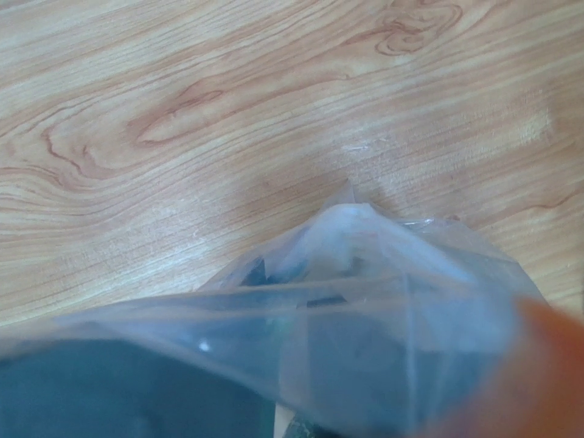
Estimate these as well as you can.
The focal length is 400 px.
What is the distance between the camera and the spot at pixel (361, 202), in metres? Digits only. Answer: 0.21
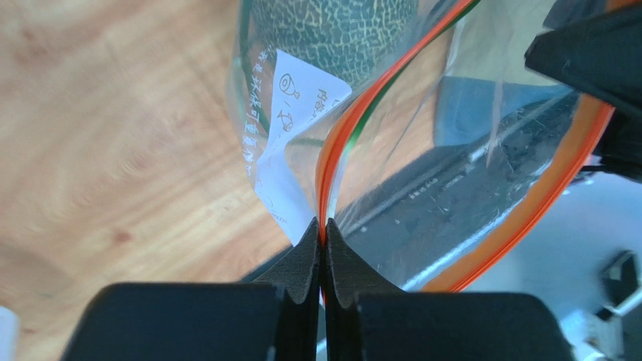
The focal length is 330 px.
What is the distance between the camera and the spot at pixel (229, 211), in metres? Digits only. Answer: 0.34
